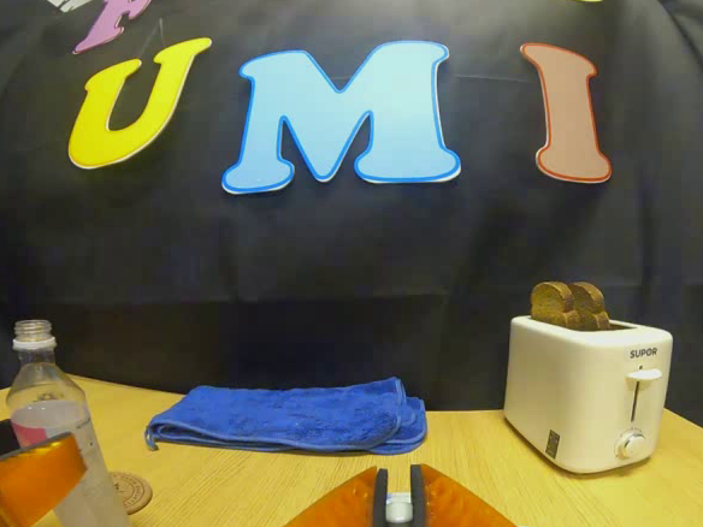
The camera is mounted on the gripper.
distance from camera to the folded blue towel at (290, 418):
44 centimeters
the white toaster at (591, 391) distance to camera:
29 centimeters
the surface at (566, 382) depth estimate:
32 centimeters
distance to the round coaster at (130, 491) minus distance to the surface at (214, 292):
-30 centimeters
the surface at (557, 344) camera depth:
34 centimeters
